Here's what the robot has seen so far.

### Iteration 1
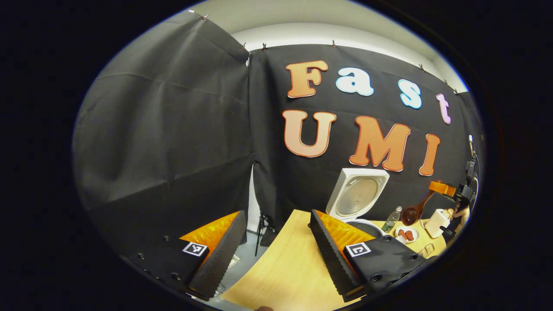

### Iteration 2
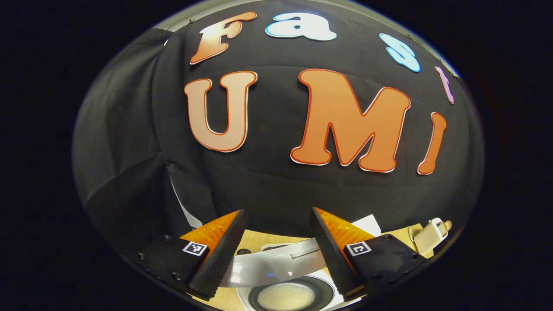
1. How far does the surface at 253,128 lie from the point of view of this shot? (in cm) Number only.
39.1
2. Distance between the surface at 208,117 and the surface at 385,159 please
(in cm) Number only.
60.9
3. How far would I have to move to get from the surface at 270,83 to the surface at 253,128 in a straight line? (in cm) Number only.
15.6
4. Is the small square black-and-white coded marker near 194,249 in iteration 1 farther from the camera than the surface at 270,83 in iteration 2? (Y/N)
N
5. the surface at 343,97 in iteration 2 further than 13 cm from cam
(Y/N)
Y
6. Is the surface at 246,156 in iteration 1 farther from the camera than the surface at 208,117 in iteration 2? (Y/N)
Y
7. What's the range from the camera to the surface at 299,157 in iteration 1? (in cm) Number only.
85.3
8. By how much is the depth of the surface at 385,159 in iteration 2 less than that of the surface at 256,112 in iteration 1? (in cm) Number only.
56.5
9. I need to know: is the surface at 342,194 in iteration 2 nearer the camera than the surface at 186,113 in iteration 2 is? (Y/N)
Y
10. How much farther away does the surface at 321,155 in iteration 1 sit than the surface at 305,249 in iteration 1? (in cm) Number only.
32.6
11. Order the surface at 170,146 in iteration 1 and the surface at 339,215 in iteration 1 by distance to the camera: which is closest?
surface at 170,146 in iteration 1
